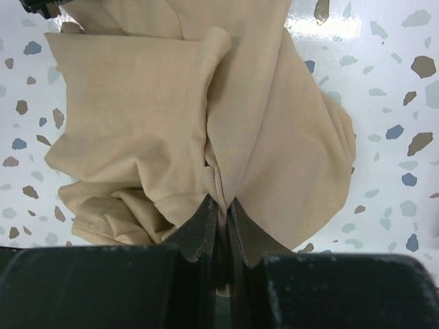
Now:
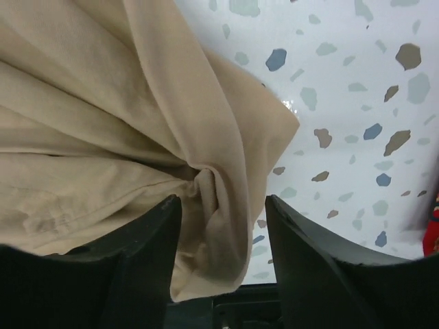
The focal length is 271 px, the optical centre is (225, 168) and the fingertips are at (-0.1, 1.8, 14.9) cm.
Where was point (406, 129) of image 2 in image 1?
[428, 131]
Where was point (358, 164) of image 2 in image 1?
[382, 162]
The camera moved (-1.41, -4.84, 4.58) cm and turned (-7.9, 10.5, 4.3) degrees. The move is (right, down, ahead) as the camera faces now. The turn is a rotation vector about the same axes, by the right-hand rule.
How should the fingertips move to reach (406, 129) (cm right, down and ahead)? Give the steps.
Same point in image 1: (428, 131)
Lens distortion: small
Without the rotation = (428, 131) rotated by (7.9, -10.5, -4.3) degrees = (360, 86)
Parallax in x = 360 - 406 = -46 px
Pixels from centre = 360 - 225 = 135 px
Depth = (focal length * move right - pixels from centre * move ahead) / parallax = (271 * (-1.41) - 135 * 4.58) / (-46) = (-382.11 - 618.3) / (-46) = -1000.41 / (-46) = 21.7 cm
Right of the camera: about 14.8 cm
Down from the camera: about -3.2 cm
From the fingertips = (right, down, depth) - fingertips = (14.8, -3.2, 21.7) - (-0.1, 1.8, 14.9) = (14.9, -5.0, 6.8) cm
Between the fingers? no
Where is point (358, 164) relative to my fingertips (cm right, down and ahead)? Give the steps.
Same point in image 1: (382, 162)
Lens distortion: small
Without the rotation = (382, 162) rotated by (7.9, -10.5, -4.3) degrees = (321, 117)
Parallax in y = 117 - 164 = -47 px
Pixels from centre = 117 - 168 = -51 px
Depth = (focal length * move down - pixels from centre * move ahead) / parallax = (271 * (-4.84) - (-51) * 4.58) / (-47) = (-1311.64 - (-233.58)) / (-47) = -1078.06 / (-47) = 22.9 cm
Right of the camera = (x - centre x) * depth / focal length = (358 - 225) * 22.9 / 271 = 11.2 cm
Down from the camera = (y - centre y) * depth / focal length = (164 - 168) * 22.9 / 271 = -0.3 cm
From the fingertips = (right, down, depth) - fingertips = (11.2, -0.3, 22.9) - (-0.1, 1.8, 14.9) = (11.3, -2.1, 8.0) cm
Between the fingers? no
